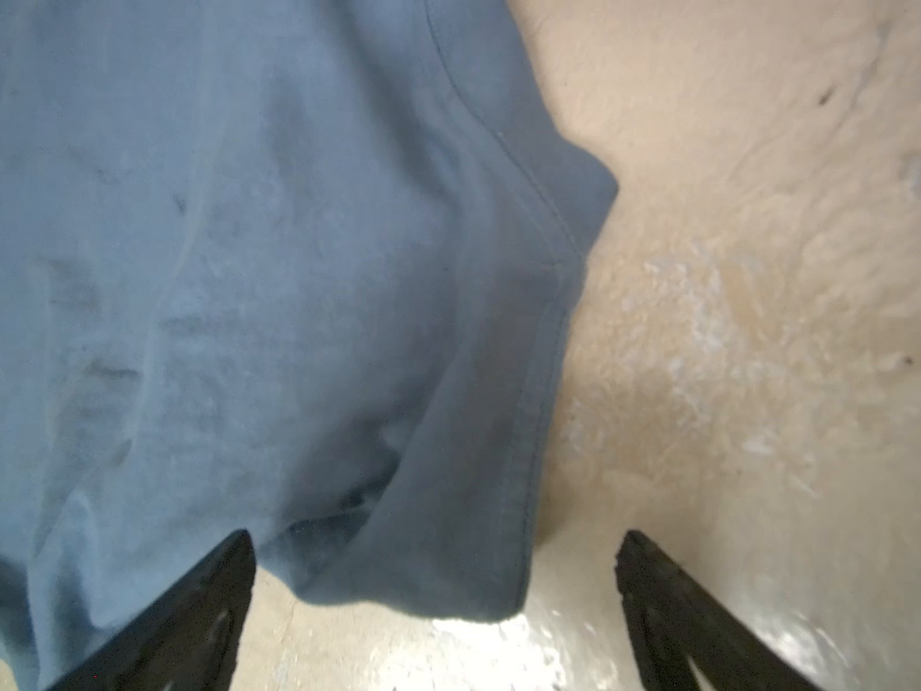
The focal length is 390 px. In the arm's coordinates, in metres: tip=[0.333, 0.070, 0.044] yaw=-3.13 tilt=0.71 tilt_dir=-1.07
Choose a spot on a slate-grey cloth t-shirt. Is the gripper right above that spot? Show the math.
Slate-grey cloth t-shirt: at (253, 236)
Going straight down, the gripper lands at: (450, 546)
Gap right in the image ≈ -0.063 m
Gap up in the image ≈ 0.088 m
Image right, in the arm's axes = (cos(yaw), sin(yaw)) = (cos(-3.13), sin(-3.13)) = (-1.000, -0.012)
Image up, in the arm's axes = (-sin(yaw), cos(yaw)) = (0.012, -1.000)
Move = gap right × image right + gap up × image up = -0.063 × (-1.000, -0.012) + 0.088 × (0.012, -1.000) = (0.064, -0.087) m
Goal = tip + move = (0.333, 0.070) + (0.064, -0.087) = (0.397, -0.017) m
Distance to move = √(0.064² + (-0.087)²) = 0.108 m
Lined up (within 0.02 m)? 0.108 ≥ 0.02, so no
